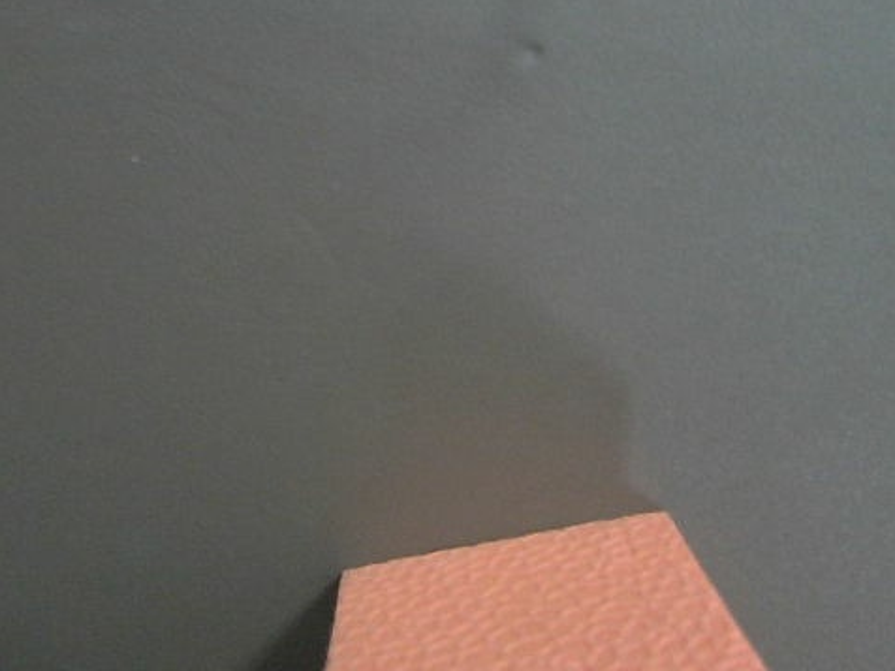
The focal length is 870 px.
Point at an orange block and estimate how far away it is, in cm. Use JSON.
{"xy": [608, 594], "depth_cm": 13.5}
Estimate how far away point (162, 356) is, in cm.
15.6
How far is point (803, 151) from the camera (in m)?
0.153
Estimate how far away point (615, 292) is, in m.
0.155
